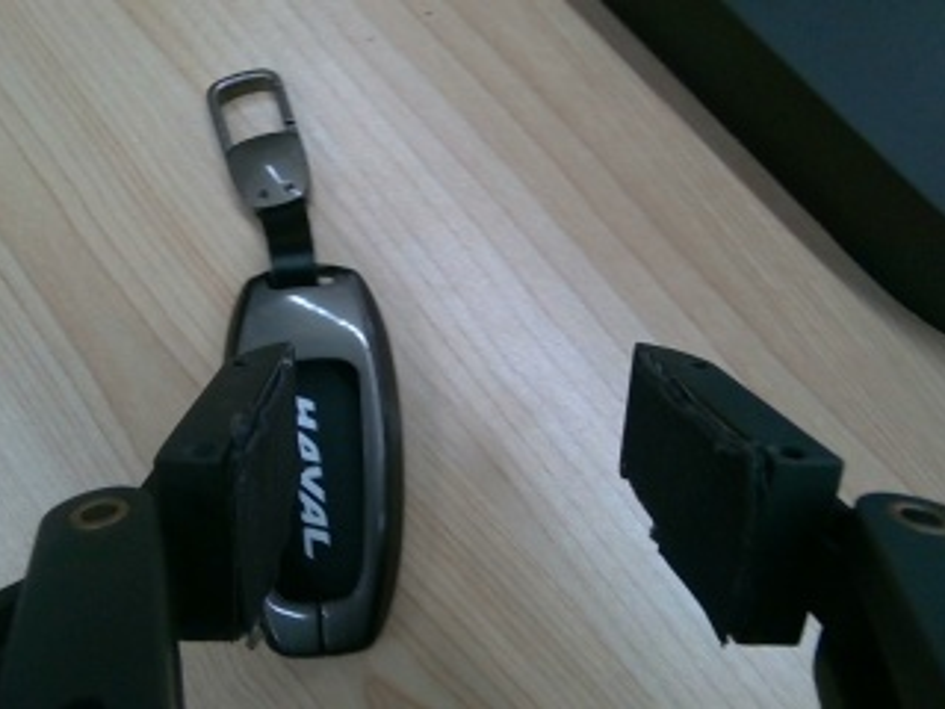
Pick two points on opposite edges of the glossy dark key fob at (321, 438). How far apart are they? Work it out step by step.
True size ≈ 8.3 cm
Edge pixels: (301, 287), (349, 650)
Size in the image = sqrt((349 - 301)^2 + (650 - 287)^2) = 366 px
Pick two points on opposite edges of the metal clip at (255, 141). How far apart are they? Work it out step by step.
True size ≈ 1.9 cm
Edge pixels: (225, 151), (293, 129)
Size in the image = sqrt((293 - 225)^2 + (151 - 129)^2) = 71 px
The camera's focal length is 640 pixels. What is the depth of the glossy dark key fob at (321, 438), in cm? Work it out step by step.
Distance from the camera = focal length * true size / size in the image = 640 * 8.3 / 366 = 14.5 cm
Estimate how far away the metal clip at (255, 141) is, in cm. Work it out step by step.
Distance from the camera = focal length * true size / size in the image = 640 * 1.9 / 71 = 17.1 cm
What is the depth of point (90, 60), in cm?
18.1
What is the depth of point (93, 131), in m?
0.177
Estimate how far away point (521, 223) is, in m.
0.173
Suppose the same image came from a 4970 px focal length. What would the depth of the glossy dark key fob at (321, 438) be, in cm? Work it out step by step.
Distance from the camera = focal length * true size / size in the image = 4970 * 8.3 / 366 = 112.7 cm
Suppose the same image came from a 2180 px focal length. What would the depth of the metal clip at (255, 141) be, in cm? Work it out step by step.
Distance from the camera = focal length * true size / size in the image = 2180 * 1.9 / 71 = 58.3 cm
